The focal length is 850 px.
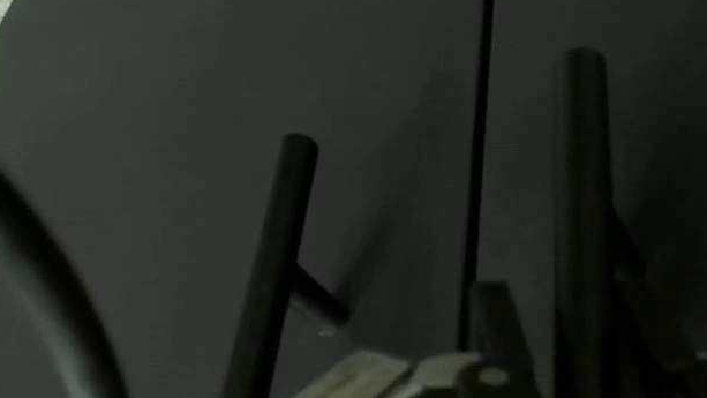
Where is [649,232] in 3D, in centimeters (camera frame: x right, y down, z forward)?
(7.3, 0.8, 20.2)

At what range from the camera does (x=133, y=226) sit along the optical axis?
331 mm

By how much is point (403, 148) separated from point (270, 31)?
11.9 centimetres

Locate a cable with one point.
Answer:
(25, 232)

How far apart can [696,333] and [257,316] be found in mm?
104

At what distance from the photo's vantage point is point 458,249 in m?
0.234

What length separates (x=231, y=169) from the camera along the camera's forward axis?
320 mm

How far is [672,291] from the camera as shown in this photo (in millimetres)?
189

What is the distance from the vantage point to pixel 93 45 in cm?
45.0

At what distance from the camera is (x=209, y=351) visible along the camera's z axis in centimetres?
26.4

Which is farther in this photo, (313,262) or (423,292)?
(313,262)

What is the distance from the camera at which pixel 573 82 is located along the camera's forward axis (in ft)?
0.630

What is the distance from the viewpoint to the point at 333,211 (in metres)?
0.275

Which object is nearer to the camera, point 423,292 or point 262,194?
point 423,292

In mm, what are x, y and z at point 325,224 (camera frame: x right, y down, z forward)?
(-9, 8, 274)

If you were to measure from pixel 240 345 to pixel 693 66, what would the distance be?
141 millimetres

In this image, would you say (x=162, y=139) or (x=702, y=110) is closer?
(x=702, y=110)
